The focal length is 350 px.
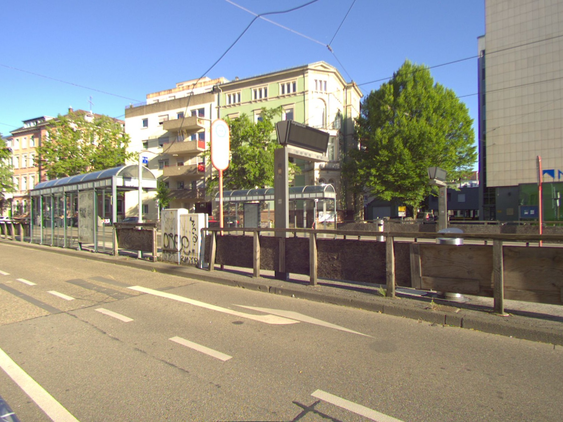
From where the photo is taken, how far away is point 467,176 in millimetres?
33658

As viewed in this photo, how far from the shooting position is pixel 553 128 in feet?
106

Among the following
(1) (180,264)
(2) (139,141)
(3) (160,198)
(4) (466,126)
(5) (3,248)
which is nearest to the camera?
(1) (180,264)

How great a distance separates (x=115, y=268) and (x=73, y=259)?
294cm

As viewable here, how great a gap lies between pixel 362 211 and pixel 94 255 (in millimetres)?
35550

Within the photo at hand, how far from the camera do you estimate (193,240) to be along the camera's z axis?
341 inches

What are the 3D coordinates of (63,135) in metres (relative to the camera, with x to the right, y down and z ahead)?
(-27.70, -9.29, 42.67)

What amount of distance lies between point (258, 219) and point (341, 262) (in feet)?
54.4

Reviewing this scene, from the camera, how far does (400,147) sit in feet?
95.2

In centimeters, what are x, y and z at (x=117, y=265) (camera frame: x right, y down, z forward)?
(-474, 153, 987)

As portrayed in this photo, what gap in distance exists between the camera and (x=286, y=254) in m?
6.98

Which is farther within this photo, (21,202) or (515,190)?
(21,202)

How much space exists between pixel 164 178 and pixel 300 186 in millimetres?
18221

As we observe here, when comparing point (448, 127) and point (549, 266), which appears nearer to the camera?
point (549, 266)

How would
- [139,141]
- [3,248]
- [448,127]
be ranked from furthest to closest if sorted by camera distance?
1. [139,141]
2. [448,127]
3. [3,248]

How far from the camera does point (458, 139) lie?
31.7 meters

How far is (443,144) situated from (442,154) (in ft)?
18.7

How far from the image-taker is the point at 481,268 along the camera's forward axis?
494 cm

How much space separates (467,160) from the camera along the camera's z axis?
3404 cm

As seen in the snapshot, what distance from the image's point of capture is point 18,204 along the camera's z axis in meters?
57.6

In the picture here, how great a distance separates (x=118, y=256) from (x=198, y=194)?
2916cm

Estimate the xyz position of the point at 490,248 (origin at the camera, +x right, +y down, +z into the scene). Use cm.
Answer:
(277, 48, 488)

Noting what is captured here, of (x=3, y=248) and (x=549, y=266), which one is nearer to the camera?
(x=549, y=266)
